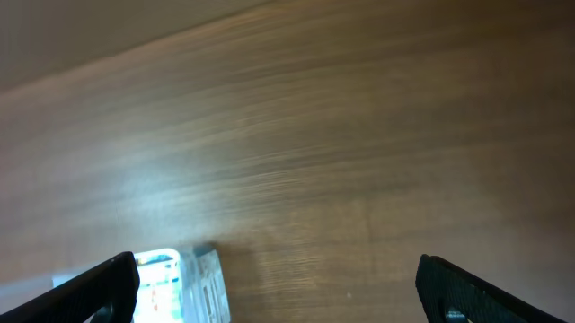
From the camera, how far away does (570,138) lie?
0.314m

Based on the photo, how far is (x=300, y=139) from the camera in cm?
37.9

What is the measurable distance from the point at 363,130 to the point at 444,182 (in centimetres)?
11.1

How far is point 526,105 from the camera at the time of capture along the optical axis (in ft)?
1.070

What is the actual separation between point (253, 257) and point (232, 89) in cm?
23.1

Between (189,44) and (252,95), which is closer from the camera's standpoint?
(252,95)

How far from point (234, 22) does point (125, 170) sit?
0.270 metres

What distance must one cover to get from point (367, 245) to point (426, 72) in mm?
222

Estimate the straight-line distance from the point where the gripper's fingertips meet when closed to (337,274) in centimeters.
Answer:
28.6

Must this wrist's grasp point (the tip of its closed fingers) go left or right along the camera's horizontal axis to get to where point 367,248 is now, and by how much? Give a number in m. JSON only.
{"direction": "right", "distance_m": 0.100}

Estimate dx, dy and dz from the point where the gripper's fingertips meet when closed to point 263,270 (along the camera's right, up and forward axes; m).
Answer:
(-0.027, -0.106, 0.278)

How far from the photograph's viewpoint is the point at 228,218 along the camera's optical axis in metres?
0.390

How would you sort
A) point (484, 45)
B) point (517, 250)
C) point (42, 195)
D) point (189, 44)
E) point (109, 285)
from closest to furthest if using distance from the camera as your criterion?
point (109, 285)
point (517, 250)
point (484, 45)
point (189, 44)
point (42, 195)

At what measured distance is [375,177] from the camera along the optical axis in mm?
354

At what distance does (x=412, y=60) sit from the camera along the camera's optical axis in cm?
35.8

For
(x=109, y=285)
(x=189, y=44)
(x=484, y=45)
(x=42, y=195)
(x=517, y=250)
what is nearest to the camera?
(x=109, y=285)

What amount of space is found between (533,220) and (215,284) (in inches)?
14.44

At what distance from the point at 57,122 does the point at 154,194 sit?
221mm

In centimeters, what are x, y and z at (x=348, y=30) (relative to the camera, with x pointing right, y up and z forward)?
(8.3, 17.1, 37.9)

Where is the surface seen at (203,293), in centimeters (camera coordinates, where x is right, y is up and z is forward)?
(-9.1, -15.0, 32.4)

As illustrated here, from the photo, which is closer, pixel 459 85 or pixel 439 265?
pixel 439 265

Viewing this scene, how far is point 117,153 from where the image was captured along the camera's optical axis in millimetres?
440

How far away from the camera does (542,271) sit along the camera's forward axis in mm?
308

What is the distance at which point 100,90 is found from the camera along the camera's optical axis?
458mm

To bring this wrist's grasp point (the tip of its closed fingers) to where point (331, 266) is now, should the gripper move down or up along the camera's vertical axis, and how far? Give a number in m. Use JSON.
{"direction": "down", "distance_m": 0.095}

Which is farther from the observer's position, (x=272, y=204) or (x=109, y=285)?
(x=272, y=204)

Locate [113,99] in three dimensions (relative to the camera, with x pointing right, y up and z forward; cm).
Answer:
(-26.7, 9.6, 45.1)
